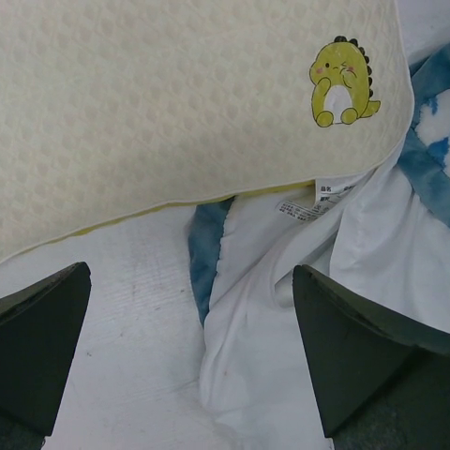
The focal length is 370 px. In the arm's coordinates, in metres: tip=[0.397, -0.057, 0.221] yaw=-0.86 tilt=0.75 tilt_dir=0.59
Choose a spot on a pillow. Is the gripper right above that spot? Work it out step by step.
Pillow: pixel (124, 112)
Spot straight below the gripper: (179, 216)
Gap right in the image ≈ -0.041 m
Gap up in the image ≈ 0.081 m
Image right, in the arm's axes = (cos(yaw), sin(yaw)) = (cos(-0.86), sin(-0.86)) = (0.652, -0.758)
Image up, in the arm's axes = (-sin(yaw), cos(yaw)) = (0.758, 0.652)
Move = gap right × image right + gap up × image up = -0.041 × (0.652, -0.758) + 0.081 × (0.758, 0.652) = (0.035, 0.084) m
New position = tip + move = (0.397, -0.057) + (0.035, 0.084) = (0.432, 0.027) m
Length of the move = √(0.035² + 0.084²) = 0.091 m
Lined up (within 0.02 m)? 0.091 ≥ 0.02, so no
